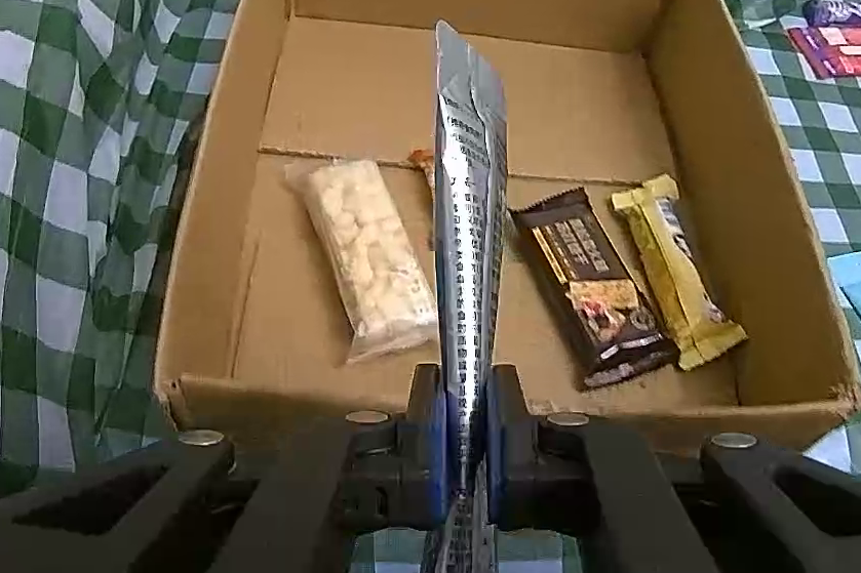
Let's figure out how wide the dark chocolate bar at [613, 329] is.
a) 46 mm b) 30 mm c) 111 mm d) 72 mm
a) 46 mm
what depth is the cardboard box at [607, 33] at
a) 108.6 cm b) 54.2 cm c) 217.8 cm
b) 54.2 cm
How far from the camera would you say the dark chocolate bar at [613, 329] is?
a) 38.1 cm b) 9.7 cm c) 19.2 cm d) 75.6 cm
a) 38.1 cm
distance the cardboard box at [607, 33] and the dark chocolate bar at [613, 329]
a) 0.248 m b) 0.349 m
a) 0.248 m
